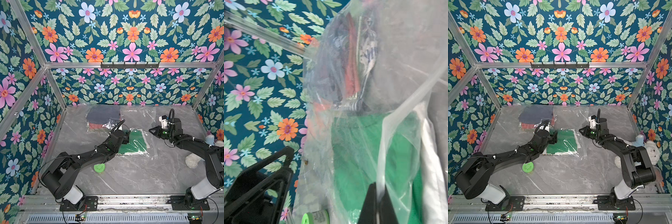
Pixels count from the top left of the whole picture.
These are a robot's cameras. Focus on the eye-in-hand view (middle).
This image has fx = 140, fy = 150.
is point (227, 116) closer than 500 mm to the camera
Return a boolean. False
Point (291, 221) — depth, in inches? 25.1 in.
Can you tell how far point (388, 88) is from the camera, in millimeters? 260 mm, roughly.
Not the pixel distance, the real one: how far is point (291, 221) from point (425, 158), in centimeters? My estimate is 66.7 cm.
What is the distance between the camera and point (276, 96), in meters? About 0.759 m.
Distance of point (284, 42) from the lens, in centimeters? Its depth is about 73.7 cm.
